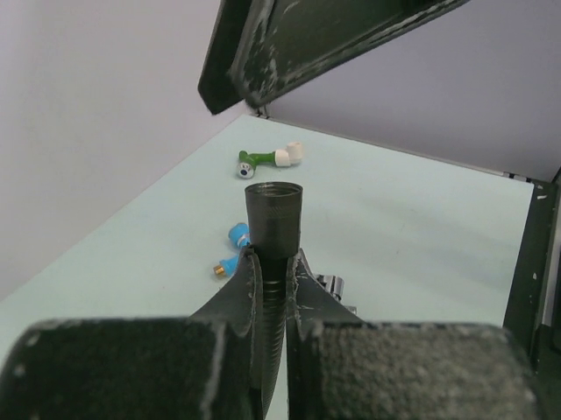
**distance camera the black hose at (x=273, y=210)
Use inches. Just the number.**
5.1

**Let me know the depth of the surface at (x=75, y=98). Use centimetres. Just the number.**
57.1

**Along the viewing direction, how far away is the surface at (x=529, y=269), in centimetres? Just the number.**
51.7

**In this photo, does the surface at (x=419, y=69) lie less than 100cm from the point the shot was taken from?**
yes

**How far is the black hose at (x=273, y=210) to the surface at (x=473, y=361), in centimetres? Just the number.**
9.7

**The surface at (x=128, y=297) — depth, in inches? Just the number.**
21.9

